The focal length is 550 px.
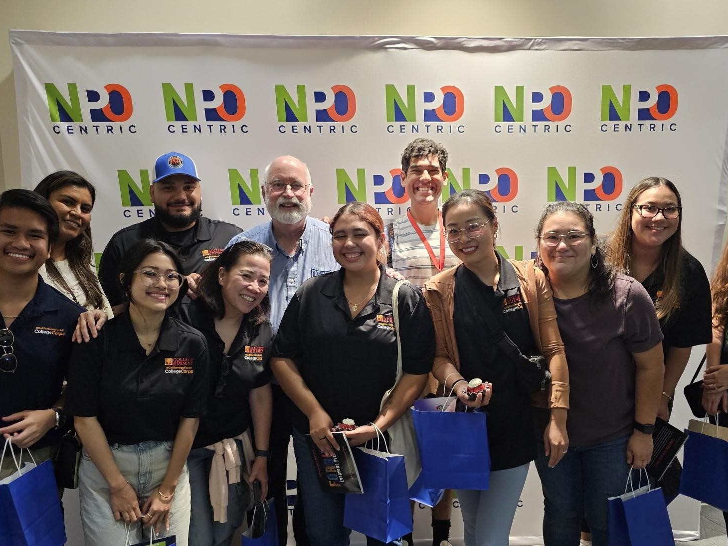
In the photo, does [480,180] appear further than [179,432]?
Yes

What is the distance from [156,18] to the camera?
9.77 ft

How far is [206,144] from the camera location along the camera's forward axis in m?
2.95

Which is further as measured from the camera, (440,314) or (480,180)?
(480,180)

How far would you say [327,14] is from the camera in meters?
3.10

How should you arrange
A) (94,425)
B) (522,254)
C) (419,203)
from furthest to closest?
(522,254), (419,203), (94,425)

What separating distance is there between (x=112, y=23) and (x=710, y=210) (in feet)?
11.6

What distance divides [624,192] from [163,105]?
2623 millimetres

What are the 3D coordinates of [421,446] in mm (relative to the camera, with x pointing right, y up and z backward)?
(208, -638, -2002)

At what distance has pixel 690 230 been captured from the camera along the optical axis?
3.26m

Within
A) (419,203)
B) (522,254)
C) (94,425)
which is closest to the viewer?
(94,425)

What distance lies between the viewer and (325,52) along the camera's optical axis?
299 cm

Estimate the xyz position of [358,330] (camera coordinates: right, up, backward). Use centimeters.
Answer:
(-2, -21, -200)

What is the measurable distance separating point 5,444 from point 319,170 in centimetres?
195

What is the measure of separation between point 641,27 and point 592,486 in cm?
265

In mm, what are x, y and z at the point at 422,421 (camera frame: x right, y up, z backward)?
(210, -542, -1988)

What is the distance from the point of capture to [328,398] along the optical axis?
6.70 ft

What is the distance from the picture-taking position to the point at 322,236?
2659mm

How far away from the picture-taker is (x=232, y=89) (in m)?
2.94

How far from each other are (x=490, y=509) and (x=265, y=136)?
214 cm

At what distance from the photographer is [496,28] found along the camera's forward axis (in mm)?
3212

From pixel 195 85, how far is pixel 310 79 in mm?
616

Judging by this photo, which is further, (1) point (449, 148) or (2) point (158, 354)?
(1) point (449, 148)
